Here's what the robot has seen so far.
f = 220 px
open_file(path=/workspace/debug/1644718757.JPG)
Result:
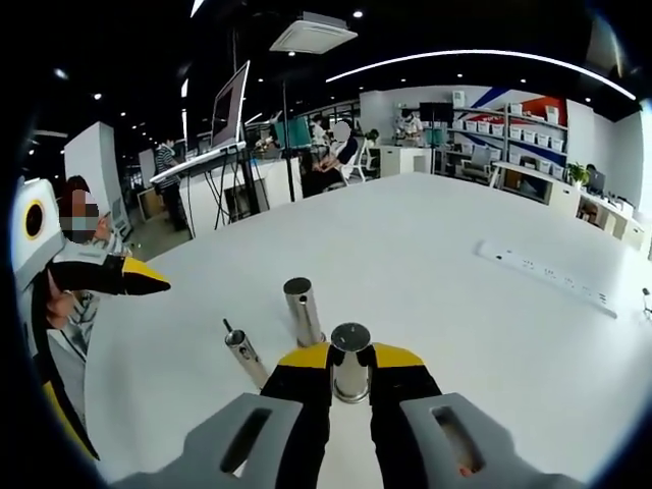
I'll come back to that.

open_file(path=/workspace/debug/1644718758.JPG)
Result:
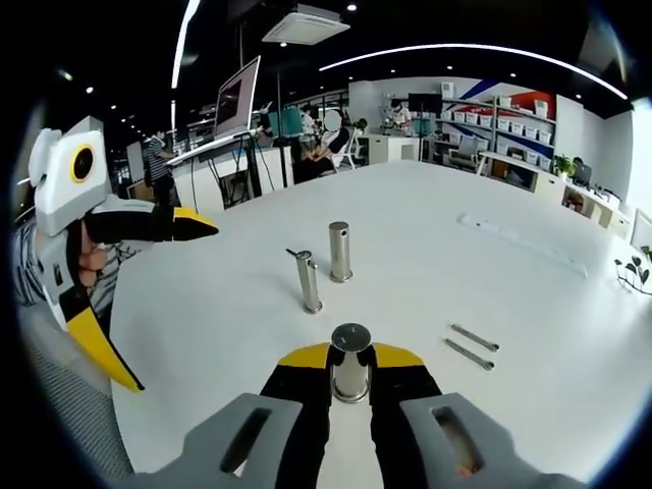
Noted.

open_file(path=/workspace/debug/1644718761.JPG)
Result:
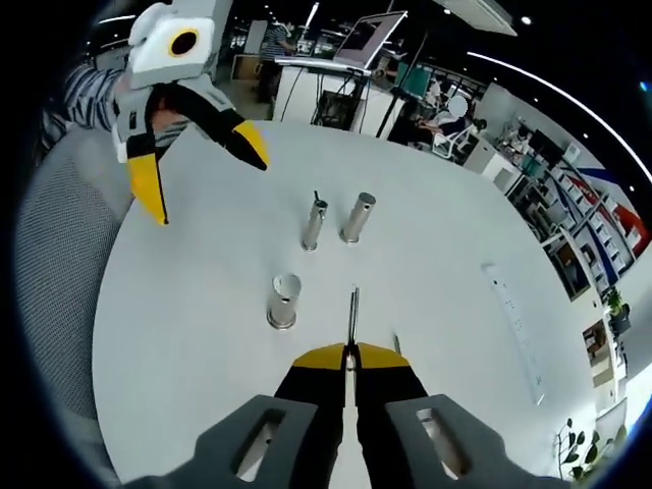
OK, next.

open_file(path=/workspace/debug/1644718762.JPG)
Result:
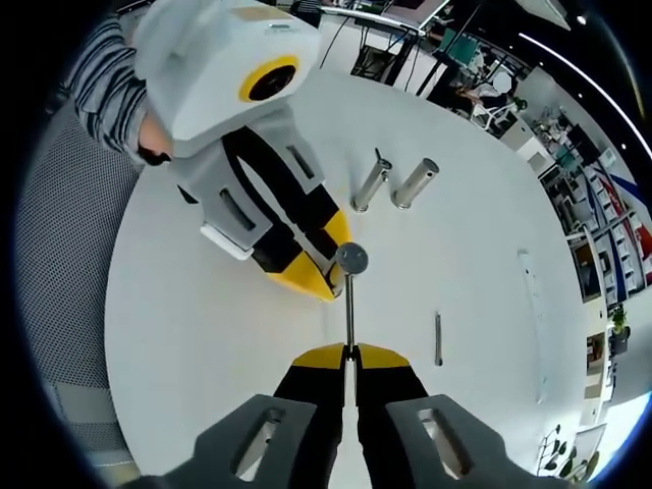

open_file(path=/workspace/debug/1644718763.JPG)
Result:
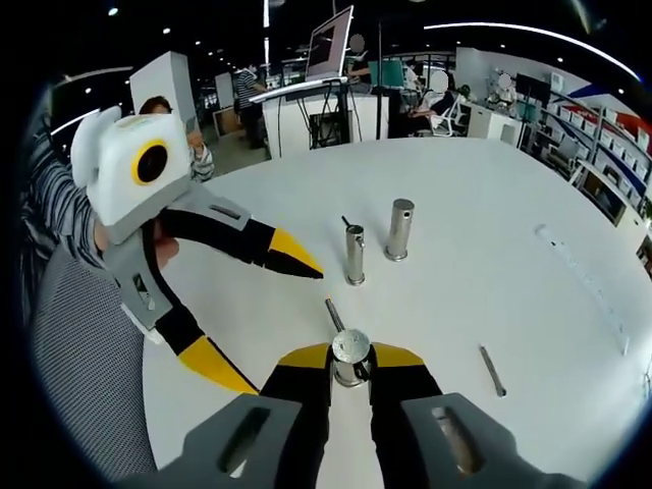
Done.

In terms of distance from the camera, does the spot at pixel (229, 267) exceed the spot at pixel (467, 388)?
Yes
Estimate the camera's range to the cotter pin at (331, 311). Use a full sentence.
The distance from the camera to the cotter pin at (331, 311) is 182 mm.
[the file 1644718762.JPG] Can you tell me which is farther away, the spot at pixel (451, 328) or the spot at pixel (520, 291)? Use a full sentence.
Ranking the spot at pixel (451, 328) and the spot at pixel (520, 291) by depth, the farther comes out as the spot at pixel (520, 291).
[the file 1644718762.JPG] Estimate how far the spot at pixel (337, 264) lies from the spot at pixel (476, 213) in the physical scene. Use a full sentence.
Between the spot at pixel (476, 213) and the spot at pixel (337, 264), the distance is 278 mm.
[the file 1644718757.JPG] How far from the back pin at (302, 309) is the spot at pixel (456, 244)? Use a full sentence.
The straight-line distance between the spot at pixel (456, 244) and the back pin at (302, 309) is 271 mm.
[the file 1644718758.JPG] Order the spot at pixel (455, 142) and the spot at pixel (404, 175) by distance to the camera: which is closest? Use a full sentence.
When the spot at pixel (455, 142) and the spot at pixel (404, 175) are compared by distance to the camera, the closer is the spot at pixel (404, 175).
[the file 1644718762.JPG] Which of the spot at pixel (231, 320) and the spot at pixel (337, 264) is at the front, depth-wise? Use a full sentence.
Comparing the spot at pixel (231, 320) with the spot at pixel (337, 264), the nearer to the camera is the spot at pixel (337, 264).
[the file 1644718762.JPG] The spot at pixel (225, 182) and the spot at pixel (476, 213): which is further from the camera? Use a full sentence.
Given the spot at pixel (225, 182) and the spot at pixel (476, 213), the farther one from the lens is the spot at pixel (476, 213).
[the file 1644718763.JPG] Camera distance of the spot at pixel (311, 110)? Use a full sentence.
From the lens, the spot at pixel (311, 110) is about 1597 mm away.
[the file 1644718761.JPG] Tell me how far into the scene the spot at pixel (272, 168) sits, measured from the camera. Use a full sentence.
The camera sees the spot at pixel (272, 168) at a depth of 320 mm.
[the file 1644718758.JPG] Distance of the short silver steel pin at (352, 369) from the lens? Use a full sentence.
The short silver steel pin at (352, 369) has a depth from the camera of 105 mm.
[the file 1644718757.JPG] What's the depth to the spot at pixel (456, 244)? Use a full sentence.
In camera coordinates, the spot at pixel (456, 244) has a depth of 306 mm.
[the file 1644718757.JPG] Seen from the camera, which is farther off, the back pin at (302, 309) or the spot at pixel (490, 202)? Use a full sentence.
Of the back pin at (302, 309) and the spot at pixel (490, 202), the one sitting further away is the spot at pixel (490, 202).
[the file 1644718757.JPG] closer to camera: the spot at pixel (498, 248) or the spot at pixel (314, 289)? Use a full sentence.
Of the spot at pixel (498, 248) and the spot at pixel (314, 289), the lower depth value goes to the spot at pixel (314, 289).
